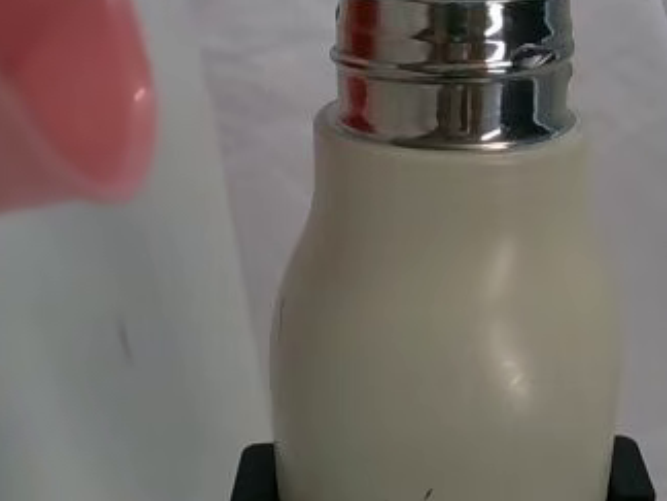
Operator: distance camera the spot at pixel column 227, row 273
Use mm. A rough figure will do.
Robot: roughly 465 mm
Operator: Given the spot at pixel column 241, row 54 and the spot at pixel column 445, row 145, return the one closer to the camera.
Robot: the spot at pixel column 445, row 145
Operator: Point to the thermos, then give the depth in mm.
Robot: column 447, row 357, 130 mm
